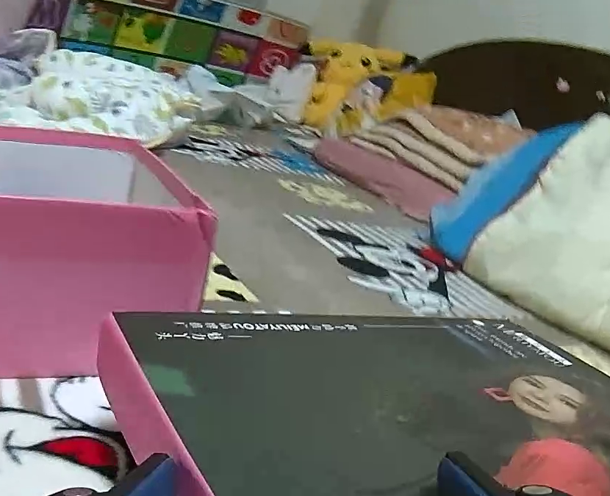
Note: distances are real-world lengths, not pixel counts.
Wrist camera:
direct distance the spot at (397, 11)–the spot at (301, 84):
0.561 metres
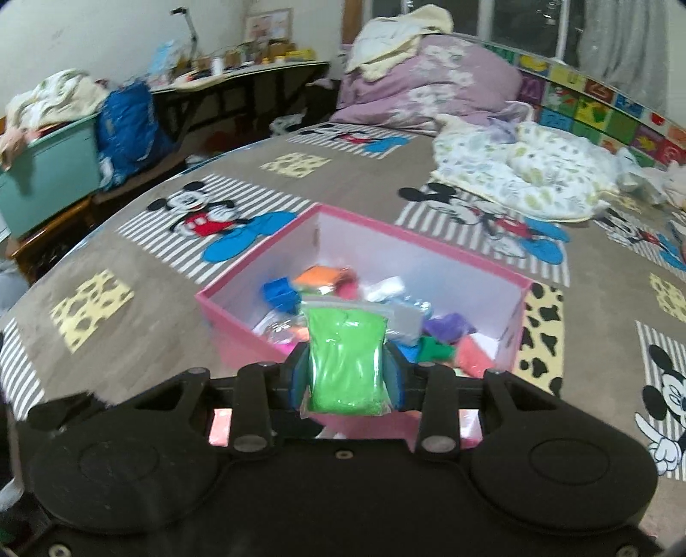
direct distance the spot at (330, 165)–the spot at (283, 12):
1.586 metres
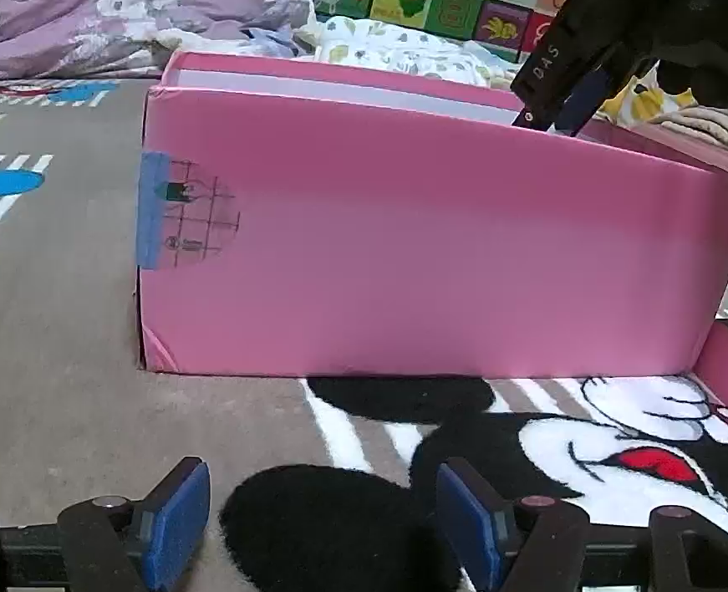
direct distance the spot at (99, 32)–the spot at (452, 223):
1.051 metres
